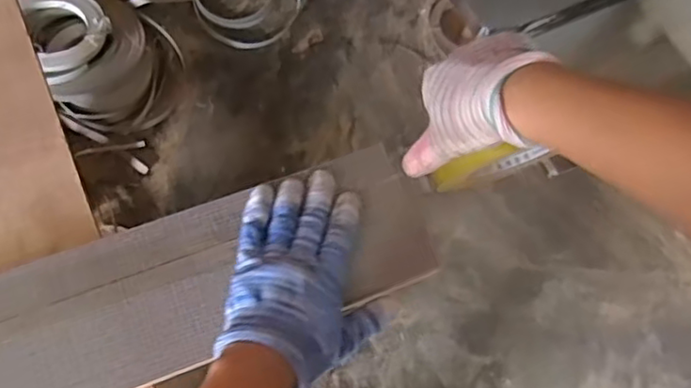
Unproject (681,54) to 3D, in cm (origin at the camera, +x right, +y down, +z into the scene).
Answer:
(83.9, -35.9, 169.8)

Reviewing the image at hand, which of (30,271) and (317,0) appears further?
(317,0)

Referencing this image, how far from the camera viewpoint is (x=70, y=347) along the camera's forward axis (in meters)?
0.449

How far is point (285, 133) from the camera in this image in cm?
156.9

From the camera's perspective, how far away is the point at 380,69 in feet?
5.436

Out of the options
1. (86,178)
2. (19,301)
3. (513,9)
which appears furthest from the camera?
(86,178)

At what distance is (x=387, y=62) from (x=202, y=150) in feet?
1.760

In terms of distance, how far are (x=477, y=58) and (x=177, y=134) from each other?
1223 millimetres

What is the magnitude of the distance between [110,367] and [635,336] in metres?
1.359

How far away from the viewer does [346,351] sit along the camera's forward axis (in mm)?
457

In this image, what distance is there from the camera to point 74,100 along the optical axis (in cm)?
148.1

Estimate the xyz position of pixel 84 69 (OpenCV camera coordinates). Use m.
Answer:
(-0.647, -0.307, 1.493)

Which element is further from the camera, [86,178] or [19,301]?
[86,178]

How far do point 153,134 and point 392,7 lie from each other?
2.417 feet

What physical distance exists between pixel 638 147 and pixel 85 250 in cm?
38.3

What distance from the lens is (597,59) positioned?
180.8 centimetres

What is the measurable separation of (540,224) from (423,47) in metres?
0.549

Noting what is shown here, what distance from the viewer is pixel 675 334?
152.1cm

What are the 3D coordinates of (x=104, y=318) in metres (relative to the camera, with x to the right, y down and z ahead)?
(-0.180, 0.093, 0.459)

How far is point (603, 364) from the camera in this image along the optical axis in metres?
1.509

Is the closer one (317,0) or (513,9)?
(513,9)

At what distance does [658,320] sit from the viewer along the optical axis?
1.528 metres

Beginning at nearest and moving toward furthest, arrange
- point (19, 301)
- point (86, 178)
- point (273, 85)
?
point (19, 301), point (86, 178), point (273, 85)
